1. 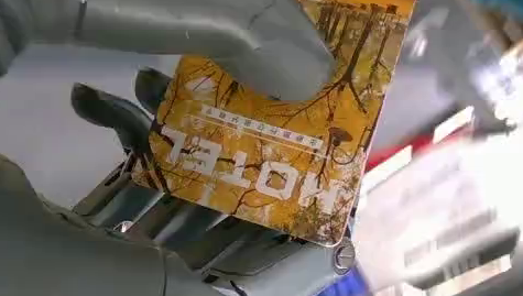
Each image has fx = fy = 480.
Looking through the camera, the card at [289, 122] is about 11.7 cm away.
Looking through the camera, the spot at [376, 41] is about 11.7 cm away.
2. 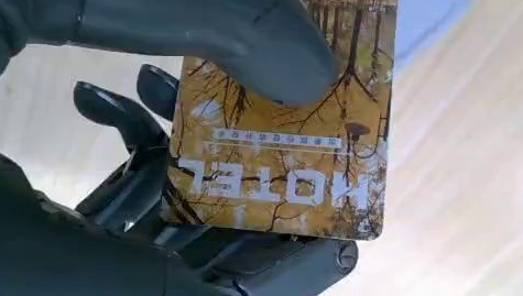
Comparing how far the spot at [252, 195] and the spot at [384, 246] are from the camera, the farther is the spot at [384, 246].
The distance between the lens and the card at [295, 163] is 11.8 cm.
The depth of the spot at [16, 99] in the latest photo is 19.9 cm.
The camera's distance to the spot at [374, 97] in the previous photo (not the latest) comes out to 11.5 cm.
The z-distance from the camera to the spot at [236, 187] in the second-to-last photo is 11.7 cm.
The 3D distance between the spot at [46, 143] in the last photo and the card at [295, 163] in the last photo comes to 13.8 cm.
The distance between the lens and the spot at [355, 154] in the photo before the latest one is 11.4 cm.
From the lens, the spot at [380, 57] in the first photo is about 11.7 cm away.
